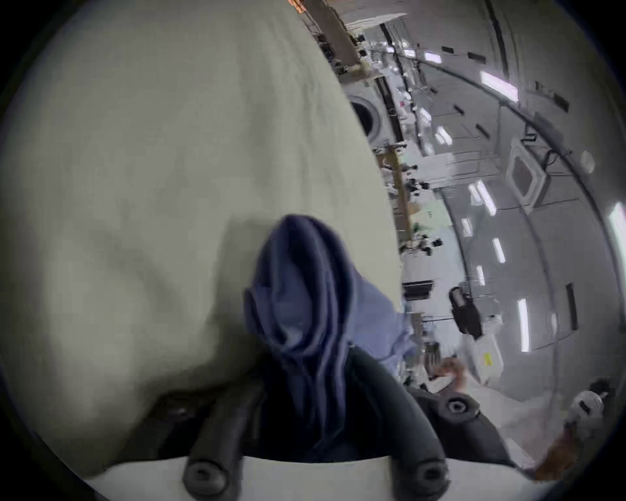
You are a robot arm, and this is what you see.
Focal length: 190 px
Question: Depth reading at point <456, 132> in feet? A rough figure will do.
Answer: 16 feet

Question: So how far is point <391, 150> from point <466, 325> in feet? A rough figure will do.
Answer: 5 feet

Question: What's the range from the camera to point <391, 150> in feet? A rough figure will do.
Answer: 4 feet

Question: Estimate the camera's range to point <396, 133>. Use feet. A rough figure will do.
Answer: 4 feet

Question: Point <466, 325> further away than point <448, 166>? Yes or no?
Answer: no

